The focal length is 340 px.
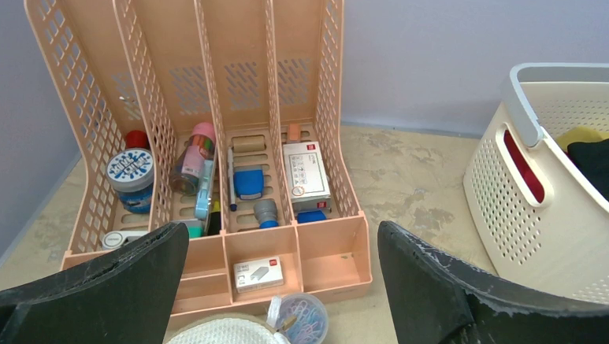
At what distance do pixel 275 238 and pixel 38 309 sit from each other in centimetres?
33.0

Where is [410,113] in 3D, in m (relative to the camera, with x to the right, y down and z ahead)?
(0.196, -0.108, 0.634)

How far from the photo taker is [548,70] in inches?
17.39

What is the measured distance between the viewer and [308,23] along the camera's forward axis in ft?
1.530

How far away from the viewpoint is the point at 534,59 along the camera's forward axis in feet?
1.761

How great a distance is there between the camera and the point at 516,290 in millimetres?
76

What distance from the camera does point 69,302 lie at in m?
0.070

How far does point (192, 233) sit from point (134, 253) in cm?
32.4

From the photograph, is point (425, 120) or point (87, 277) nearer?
point (87, 277)

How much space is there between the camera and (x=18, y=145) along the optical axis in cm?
47.1

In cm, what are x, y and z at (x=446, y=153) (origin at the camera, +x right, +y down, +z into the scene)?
(24.9, -3.2, 59.9)

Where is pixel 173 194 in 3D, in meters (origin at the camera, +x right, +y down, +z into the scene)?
(-0.192, 0.034, 0.493)

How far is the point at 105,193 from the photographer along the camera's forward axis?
1.463 ft

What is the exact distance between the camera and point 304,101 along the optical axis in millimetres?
568

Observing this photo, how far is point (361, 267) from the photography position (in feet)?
1.375

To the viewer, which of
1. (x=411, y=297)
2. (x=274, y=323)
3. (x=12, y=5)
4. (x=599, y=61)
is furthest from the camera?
(x=599, y=61)

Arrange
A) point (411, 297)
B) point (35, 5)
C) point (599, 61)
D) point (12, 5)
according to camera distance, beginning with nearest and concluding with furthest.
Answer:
1. point (411, 297)
2. point (35, 5)
3. point (12, 5)
4. point (599, 61)

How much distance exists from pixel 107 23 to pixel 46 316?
45.8 centimetres

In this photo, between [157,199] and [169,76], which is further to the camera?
[169,76]

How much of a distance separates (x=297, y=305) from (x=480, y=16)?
0.474 meters

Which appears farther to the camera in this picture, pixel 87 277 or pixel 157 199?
pixel 157 199

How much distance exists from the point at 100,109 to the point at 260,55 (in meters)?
0.235

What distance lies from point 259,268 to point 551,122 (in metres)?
0.472
